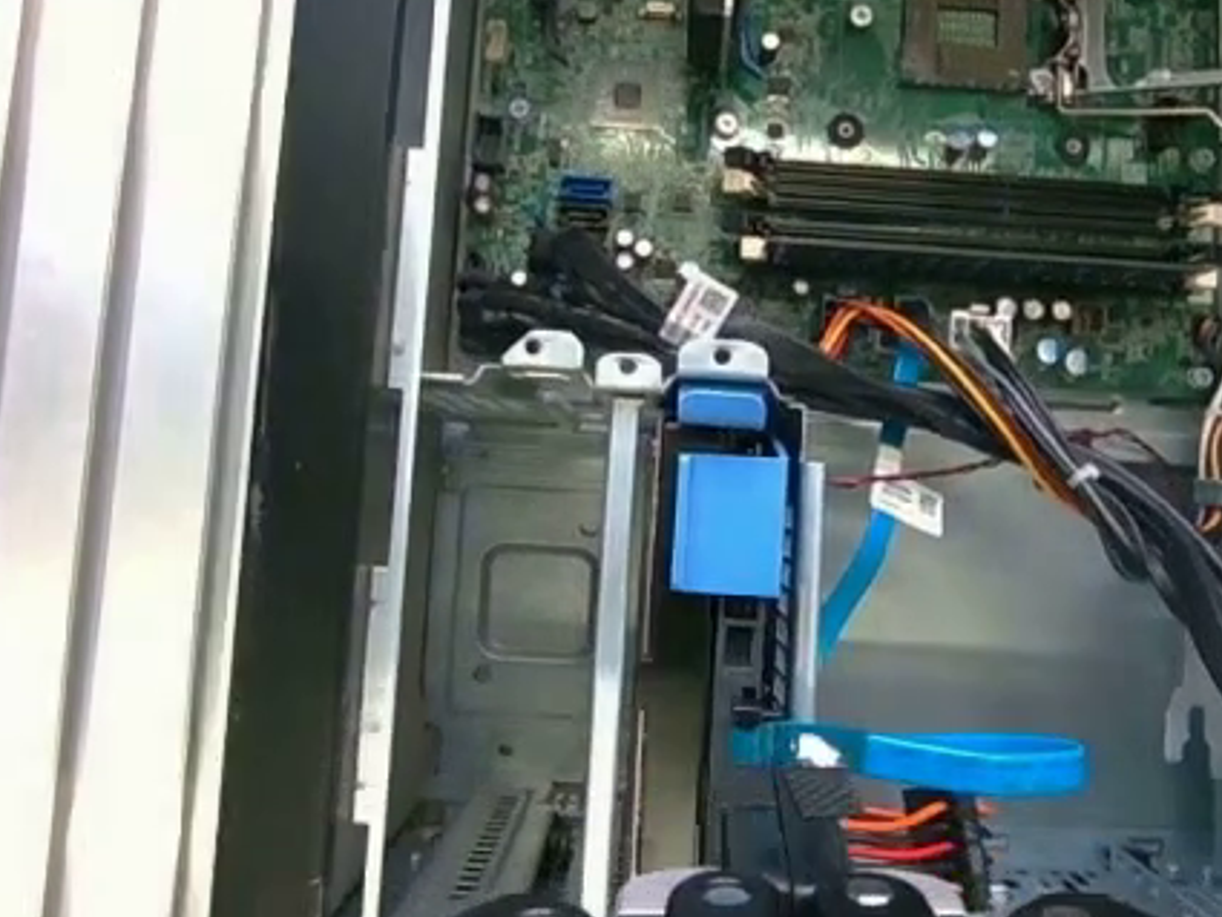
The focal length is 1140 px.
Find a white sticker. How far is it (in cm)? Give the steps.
Position in the image: (700, 309)
Endpoints: (683, 343), (715, 278)
Apparent span = √((715 − 683)² + (343 − 278)²) = 72 px
True span ≈ 1.9 cm
Distance from the camera = focal length × true span ÷ apparent span = 1140 × 1.9 ÷ 72 = 30.1 cm
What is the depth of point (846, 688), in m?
0.370
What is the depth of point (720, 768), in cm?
21.1
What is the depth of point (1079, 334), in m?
0.361
